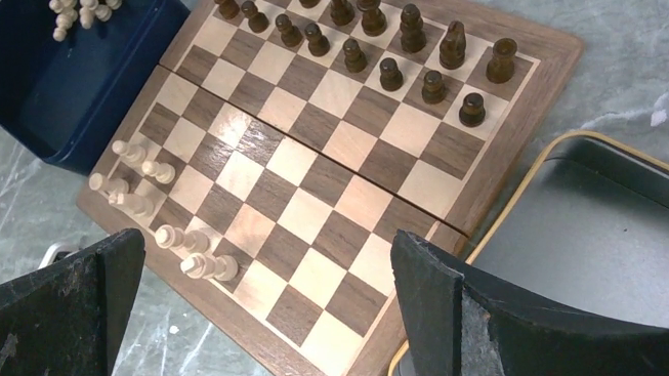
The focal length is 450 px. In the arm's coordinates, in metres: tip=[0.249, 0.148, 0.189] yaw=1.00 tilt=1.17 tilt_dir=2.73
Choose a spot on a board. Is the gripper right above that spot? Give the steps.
Board: pixel (247, 106)
Going straight down, the gripper lands at: (357, 274)
Gap right in the picture: about -0.081 m
Gap up in the picture: about 0.131 m
Picture right, in the arm's axes = (cos(yaw), sin(yaw)) = (cos(1.00), sin(1.00)) = (0.540, 0.841)
Picture up, in the arm's axes = (-sin(yaw), cos(yaw)) = (-0.841, 0.540)
Move = gap right * picture right + gap up * picture up = -0.081 * (0.540, 0.841) + 0.131 * (-0.841, 0.540) = (-0.154, 0.003) m
Goal = tip + move = (0.249, 0.148) + (-0.154, 0.003) = (0.095, 0.151) m
Distance to move = sqrt((-0.154)^2 + 0.003^2) = 0.154 m
Lined up (within 0.02 m)? 0.154 >= 0.02, so no
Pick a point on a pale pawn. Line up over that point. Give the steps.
Pale pawn: pixel (159, 170)
Going straight down, the gripper lands at: (357, 274)
Gap right in the picture: about -0.147 m
Gap up in the picture: about 0.081 m
Picture right, in the arm's axes = (cos(yaw), sin(yaw)) = (cos(1.00), sin(1.00)) = (0.540, 0.841)
Picture up, in the arm's axes = (-sin(yaw), cos(yaw)) = (-0.841, 0.540)
Move = gap right * picture right + gap up * picture up = -0.147 * (0.540, 0.841) + 0.081 * (-0.841, 0.540) = (-0.148, -0.080) m
Goal = tip + move = (0.249, 0.148) + (-0.148, -0.080) = (0.101, 0.068) m
Distance to move = sqrt((-0.148)^2 + (-0.080)^2) = 0.168 m
Lined up to begin with (within 0.02 m)? 0.168 >= 0.02, so no
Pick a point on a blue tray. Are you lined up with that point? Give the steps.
Blue tray: pixel (53, 88)
Going straight down, the gripper lands at: (357, 274)
Gap right in the picture: about -0.317 m
Gap up in the picture: about 0.199 m
Picture right, in the arm's axes = (cos(yaw), sin(yaw)) = (cos(1.00), sin(1.00)) = (0.540, 0.841)
Picture up, in the arm's axes = (-sin(yaw), cos(yaw)) = (-0.841, 0.540)
Move = gap right * picture right + gap up * picture up = -0.317 * (0.540, 0.841) + 0.199 * (-0.841, 0.540) = (-0.339, -0.159) m
Goal = tip + move = (0.249, 0.148) + (-0.339, -0.159) = (-0.090, -0.011) m
Distance to move = sqrt((-0.339)^2 + (-0.159)^2) = 0.374 m
Lined up (within 0.02 m)? 0.374 >= 0.02, so no
